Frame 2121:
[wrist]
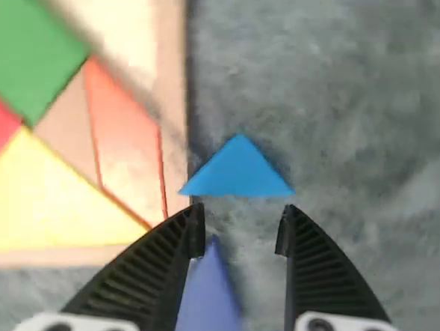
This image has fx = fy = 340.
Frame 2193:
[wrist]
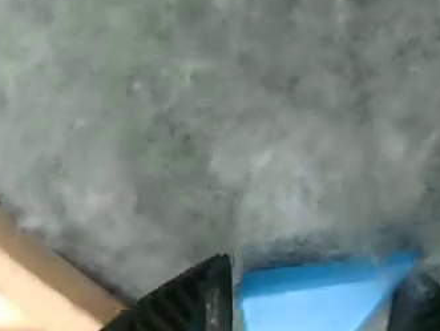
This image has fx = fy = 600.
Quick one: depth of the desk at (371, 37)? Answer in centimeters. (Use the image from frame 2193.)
10.1 cm.

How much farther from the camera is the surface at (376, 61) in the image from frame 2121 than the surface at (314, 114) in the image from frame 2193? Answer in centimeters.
2.2 cm.

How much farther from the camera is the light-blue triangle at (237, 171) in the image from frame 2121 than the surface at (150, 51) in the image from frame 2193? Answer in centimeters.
2.8 cm.

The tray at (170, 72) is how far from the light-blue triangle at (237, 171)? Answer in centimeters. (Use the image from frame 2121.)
4.7 cm.

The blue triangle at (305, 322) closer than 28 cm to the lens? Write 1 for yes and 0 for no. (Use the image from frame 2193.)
1

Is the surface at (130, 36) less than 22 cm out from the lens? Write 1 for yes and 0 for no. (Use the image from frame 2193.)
1

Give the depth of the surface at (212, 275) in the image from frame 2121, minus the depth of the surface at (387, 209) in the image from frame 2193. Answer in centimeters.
3.6 cm.

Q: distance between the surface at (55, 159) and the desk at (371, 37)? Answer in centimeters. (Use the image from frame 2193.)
6.4 cm.

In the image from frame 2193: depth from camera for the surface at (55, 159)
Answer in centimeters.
12.0 cm.

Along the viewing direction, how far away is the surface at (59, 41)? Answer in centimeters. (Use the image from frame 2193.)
11.1 cm.

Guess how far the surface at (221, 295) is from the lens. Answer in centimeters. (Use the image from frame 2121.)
15.1 cm.

